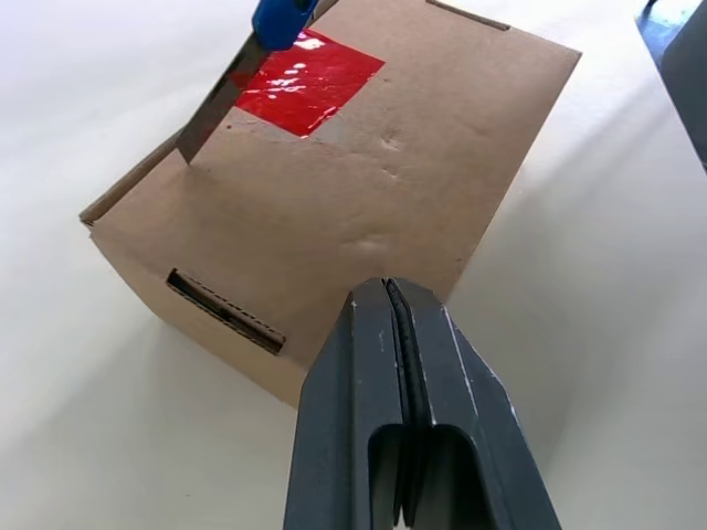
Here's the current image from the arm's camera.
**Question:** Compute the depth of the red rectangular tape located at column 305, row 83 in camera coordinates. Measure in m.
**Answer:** ~0.139 m

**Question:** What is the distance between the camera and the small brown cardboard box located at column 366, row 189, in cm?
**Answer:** ~11.9 cm

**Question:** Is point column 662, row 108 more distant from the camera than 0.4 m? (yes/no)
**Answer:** no

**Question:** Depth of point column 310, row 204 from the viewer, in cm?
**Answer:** ~11.6 cm

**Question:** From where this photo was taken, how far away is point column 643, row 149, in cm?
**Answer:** ~19.9 cm

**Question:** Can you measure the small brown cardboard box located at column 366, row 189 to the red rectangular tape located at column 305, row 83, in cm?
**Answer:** ~4.7 cm

